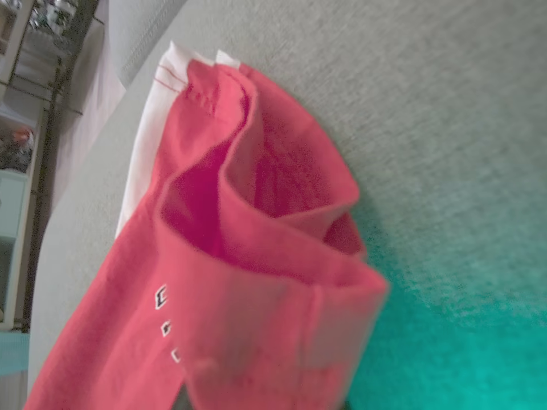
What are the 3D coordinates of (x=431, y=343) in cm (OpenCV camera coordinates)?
(4.2, 3.7, 7.7)

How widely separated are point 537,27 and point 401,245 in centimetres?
6.7

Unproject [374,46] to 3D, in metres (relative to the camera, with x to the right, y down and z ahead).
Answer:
(0.036, -0.056, 0.101)

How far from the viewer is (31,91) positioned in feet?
6.199

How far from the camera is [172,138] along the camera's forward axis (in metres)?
0.122

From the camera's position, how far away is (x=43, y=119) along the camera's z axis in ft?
6.472

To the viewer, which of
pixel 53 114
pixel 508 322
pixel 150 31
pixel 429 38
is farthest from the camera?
pixel 53 114

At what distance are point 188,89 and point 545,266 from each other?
131 millimetres

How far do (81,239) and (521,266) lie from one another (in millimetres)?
338

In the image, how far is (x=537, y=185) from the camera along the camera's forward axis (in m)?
0.069

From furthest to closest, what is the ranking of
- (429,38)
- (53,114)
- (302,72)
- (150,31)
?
(53,114)
(150,31)
(302,72)
(429,38)

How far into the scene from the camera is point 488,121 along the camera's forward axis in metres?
0.077

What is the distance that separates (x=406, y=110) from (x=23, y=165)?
8.077 ft

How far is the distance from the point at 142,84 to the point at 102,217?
128mm

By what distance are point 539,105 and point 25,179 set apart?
235.0cm

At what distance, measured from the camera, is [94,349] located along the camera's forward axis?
13.0 centimetres

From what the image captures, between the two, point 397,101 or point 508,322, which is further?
point 397,101

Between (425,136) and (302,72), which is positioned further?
(302,72)

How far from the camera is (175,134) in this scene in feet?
0.401

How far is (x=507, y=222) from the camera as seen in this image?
0.071 metres

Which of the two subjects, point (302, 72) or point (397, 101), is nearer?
point (397, 101)

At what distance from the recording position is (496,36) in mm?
78

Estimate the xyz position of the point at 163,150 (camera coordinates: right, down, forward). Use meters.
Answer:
(-0.050, -0.025, 0.125)
